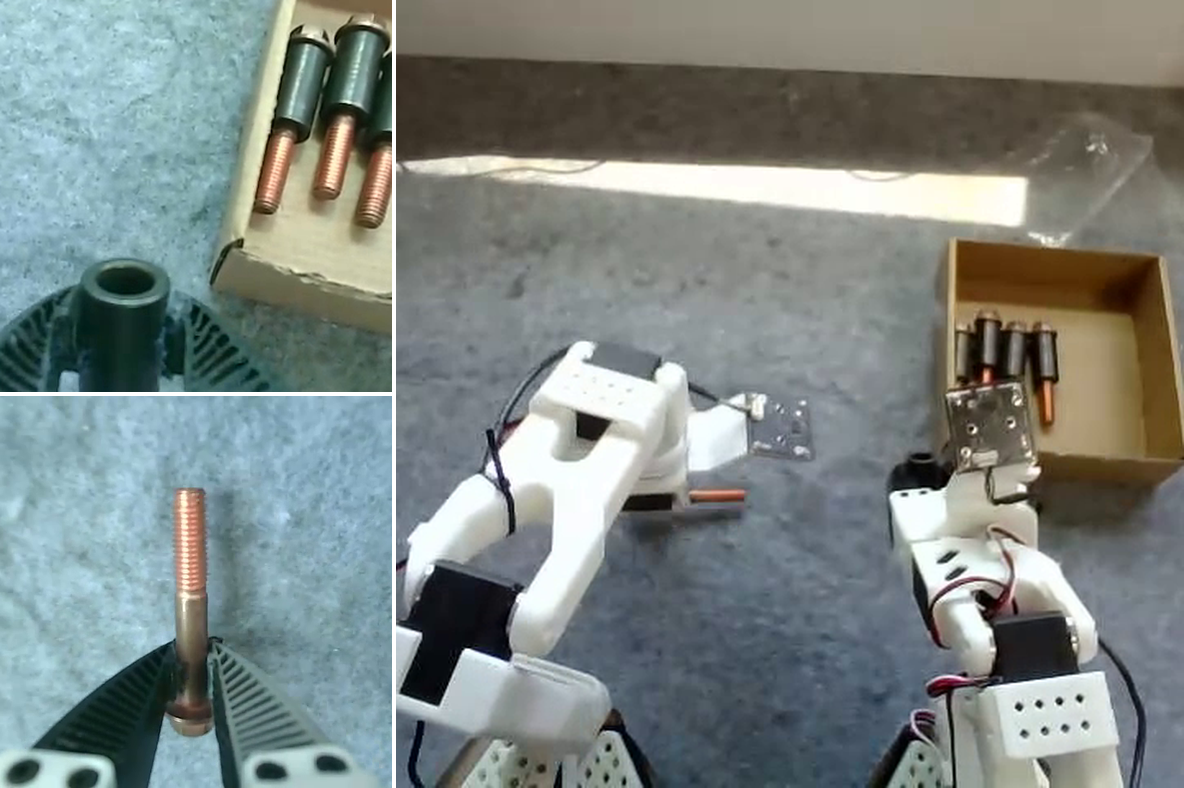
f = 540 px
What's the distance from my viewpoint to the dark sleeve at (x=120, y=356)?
In this image, the depth of the dark sleeve at (x=120, y=356) is roughly 11.3 centimeters.
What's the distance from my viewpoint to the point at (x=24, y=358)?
In this image, the depth of the point at (x=24, y=358) is roughly 9.6 centimeters.
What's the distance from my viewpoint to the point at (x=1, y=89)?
In this image, the depth of the point at (x=1, y=89) is roughly 20.7 centimeters.
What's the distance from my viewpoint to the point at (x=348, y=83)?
In this image, the depth of the point at (x=348, y=83) is roughly 20.0 centimeters.
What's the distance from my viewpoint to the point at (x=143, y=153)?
In this image, the depth of the point at (x=143, y=153) is roughly 20.2 centimeters.
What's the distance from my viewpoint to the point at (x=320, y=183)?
In this image, the depth of the point at (x=320, y=183) is roughly 19.2 centimeters.
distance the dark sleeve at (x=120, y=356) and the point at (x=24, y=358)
The direct distance between the dark sleeve at (x=120, y=356) and the point at (x=24, y=358) works out to 2.3 centimeters.
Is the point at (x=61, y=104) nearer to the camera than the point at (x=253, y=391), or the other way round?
Between the point at (x=253, y=391) and the point at (x=61, y=104), the one closer to the camera is the point at (x=253, y=391).
